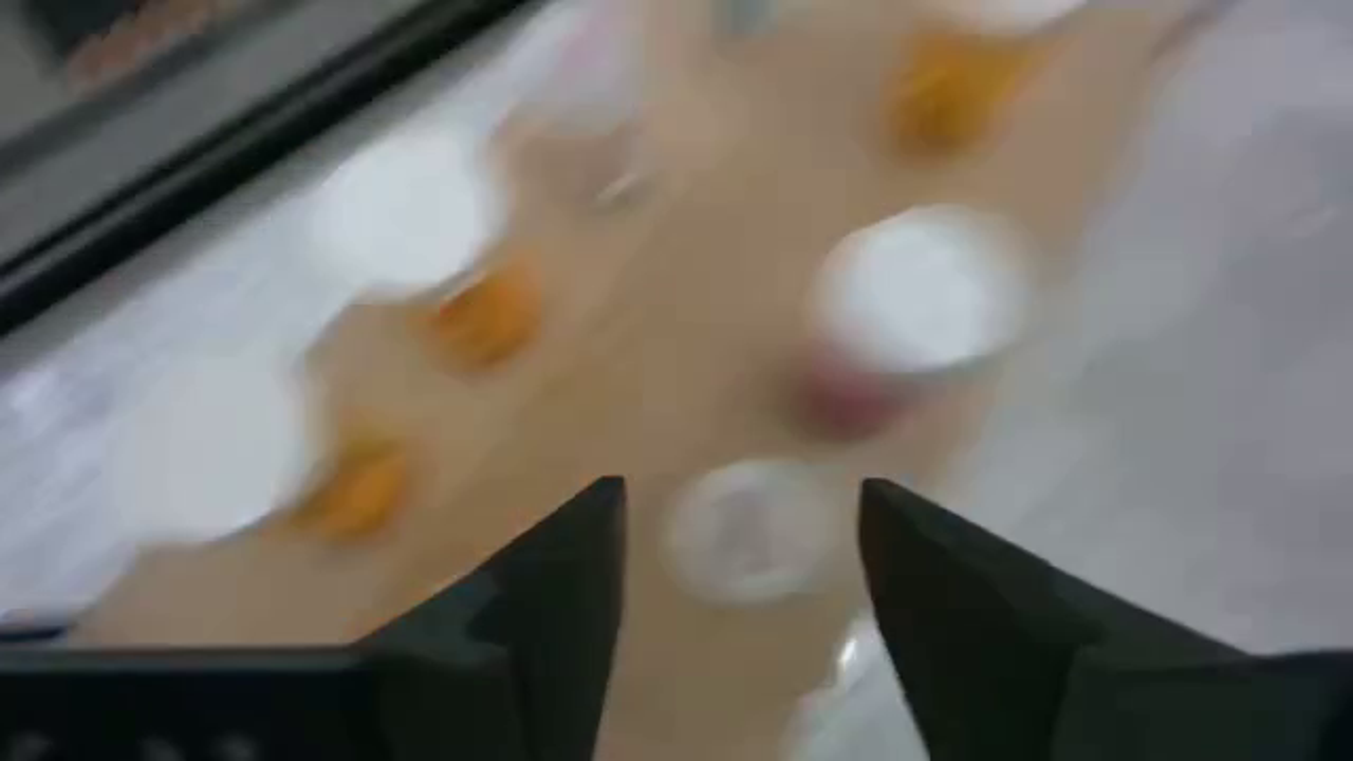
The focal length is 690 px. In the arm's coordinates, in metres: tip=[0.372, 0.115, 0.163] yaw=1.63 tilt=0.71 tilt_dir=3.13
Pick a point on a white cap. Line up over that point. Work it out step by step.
White cap: at (214, 453)
Spot straight below the gripper: (699, 570)
Error right in the image ≈ -0.112 m
Error up in the image ≈ 0.019 m
Image right, in the arm's axes = (cos(yaw), sin(yaw)) = (cos(1.63), sin(1.63)) = (-0.059, 0.998)
Image up, in the arm's axes = (-sin(yaw), cos(yaw)) = (-0.998, -0.059)
Move = error right · image right + error up · image up = -0.112 · (-0.059, 0.998) + 0.019 · (-0.998, -0.059) = (-0.012, -0.113) m
Target = tip + move = (0.372, 0.115) + (-0.012, -0.113) = (0.360, 0.002) m
Length of the move = √((-0.012)² + (-0.113)²) = 0.114 m
Lined up already (within 0.02 m)? 0.114 ≥ 0.02, so no
